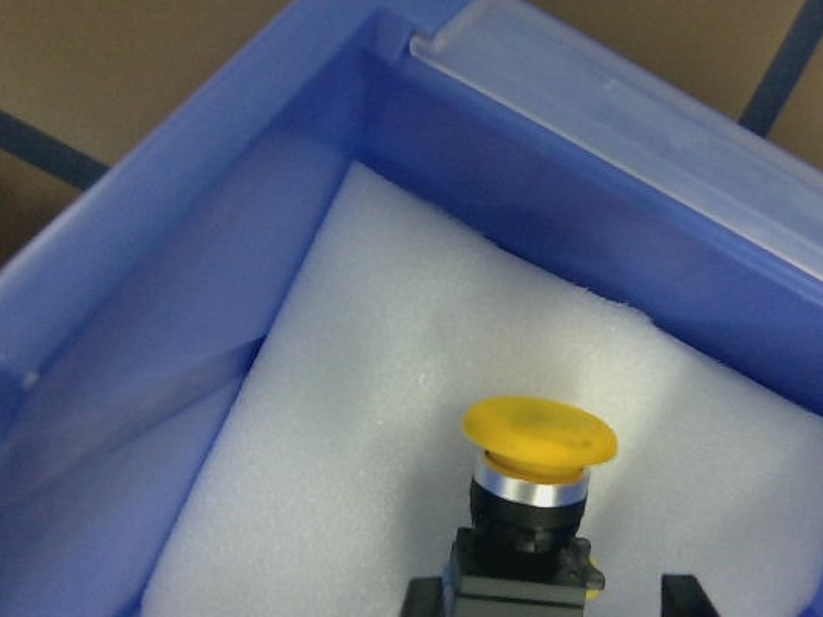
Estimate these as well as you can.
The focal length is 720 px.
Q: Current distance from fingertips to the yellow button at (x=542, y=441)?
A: Around 0.039 m, I'd say.
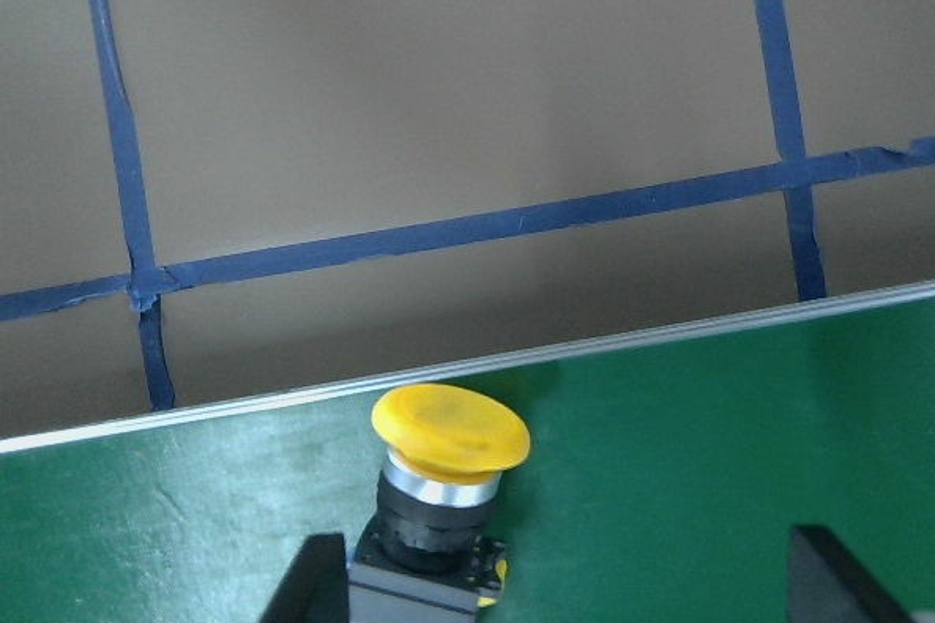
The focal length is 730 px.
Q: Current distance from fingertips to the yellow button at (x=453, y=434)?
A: Around 0.048 m, I'd say.
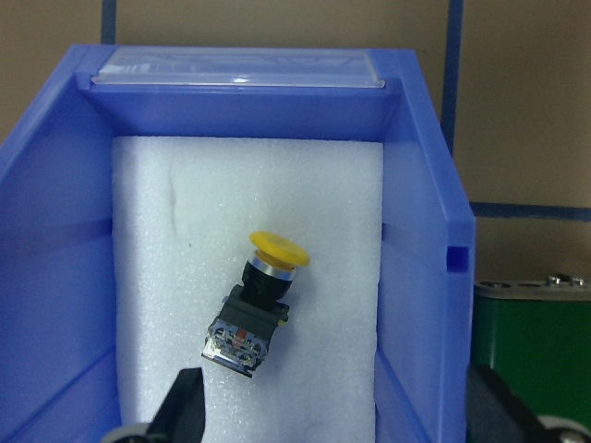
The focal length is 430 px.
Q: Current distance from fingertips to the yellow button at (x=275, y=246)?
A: Around 0.094 m, I'd say.
